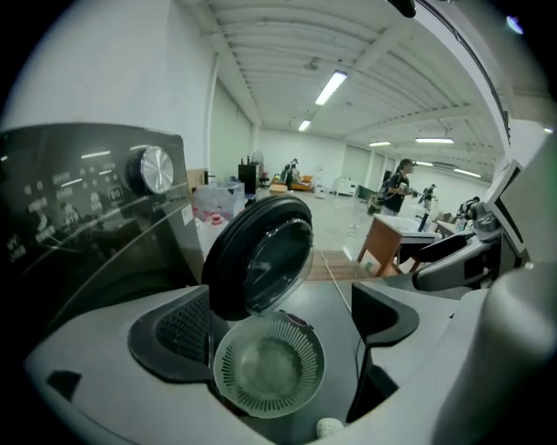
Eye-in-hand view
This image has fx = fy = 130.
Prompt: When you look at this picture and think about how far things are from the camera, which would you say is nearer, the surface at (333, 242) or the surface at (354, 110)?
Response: The surface at (333, 242)

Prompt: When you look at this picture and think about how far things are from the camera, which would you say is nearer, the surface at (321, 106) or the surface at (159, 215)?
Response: The surface at (159, 215)

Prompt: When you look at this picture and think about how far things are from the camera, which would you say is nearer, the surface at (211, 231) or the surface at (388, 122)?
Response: The surface at (211, 231)

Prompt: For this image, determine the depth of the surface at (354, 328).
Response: 0.59 m

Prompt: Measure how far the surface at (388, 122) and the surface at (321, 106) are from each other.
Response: 1.89 m

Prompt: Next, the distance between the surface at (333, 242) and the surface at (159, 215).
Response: 2.18 m

